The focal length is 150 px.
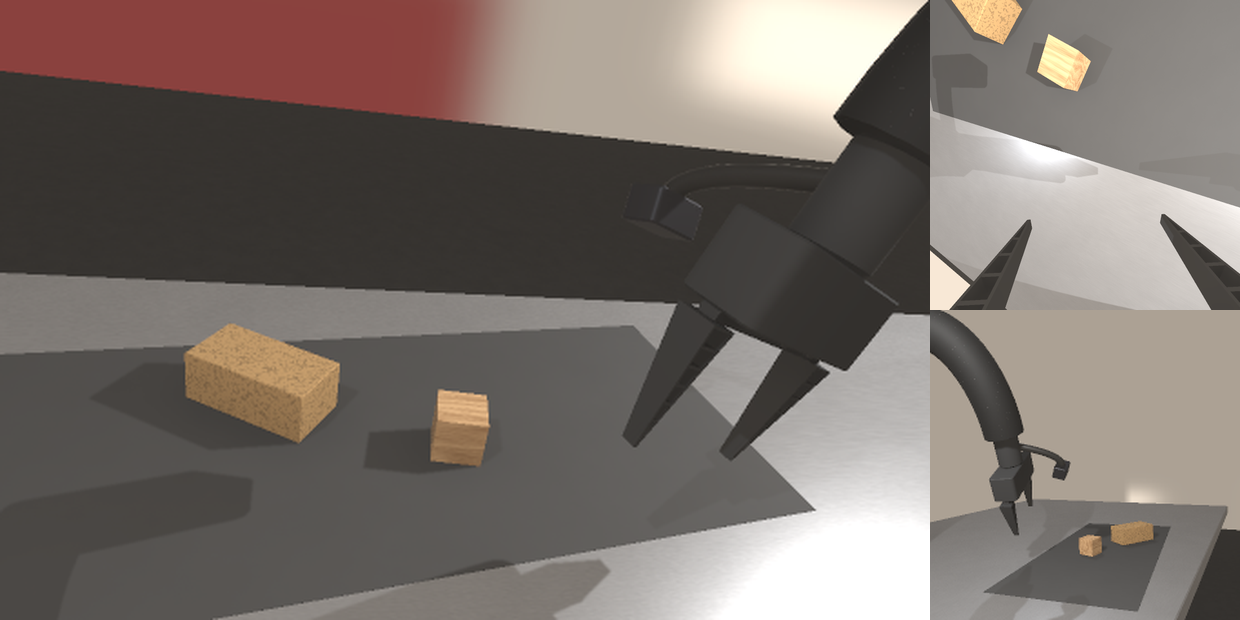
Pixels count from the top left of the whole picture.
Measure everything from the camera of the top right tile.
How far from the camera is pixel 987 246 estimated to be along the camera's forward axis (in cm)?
39.4

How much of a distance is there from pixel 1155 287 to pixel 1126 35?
34.7 centimetres

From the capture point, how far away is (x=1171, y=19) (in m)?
0.134

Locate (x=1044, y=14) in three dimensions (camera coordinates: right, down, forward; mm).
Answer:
(-48, -166, 172)

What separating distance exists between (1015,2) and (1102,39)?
0.373 ft

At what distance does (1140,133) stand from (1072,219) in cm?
18.0

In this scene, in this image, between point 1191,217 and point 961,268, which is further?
point 961,268

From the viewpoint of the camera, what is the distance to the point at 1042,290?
357mm

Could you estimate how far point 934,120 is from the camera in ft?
1.034

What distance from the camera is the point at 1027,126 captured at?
0.749ft

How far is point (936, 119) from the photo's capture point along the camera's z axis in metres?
0.312

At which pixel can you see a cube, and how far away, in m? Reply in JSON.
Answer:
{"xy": [1063, 64], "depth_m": 0.146}

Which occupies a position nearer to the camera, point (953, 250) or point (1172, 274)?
point (1172, 274)

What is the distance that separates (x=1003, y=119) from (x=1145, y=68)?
0.221m

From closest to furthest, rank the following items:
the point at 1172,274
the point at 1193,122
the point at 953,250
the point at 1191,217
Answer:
the point at 1193,122, the point at 1191,217, the point at 1172,274, the point at 953,250

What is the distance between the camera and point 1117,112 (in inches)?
6.86

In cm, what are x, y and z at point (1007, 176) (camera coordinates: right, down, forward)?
(-14.9, 4.2, 28.1)

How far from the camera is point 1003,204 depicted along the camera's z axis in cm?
31.3
